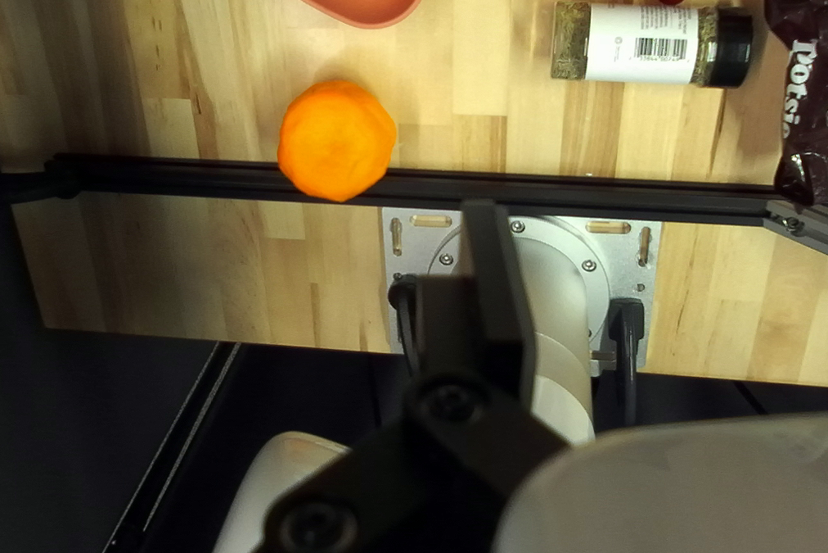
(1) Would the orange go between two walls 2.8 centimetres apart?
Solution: No
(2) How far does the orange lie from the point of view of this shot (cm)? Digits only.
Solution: 51.9
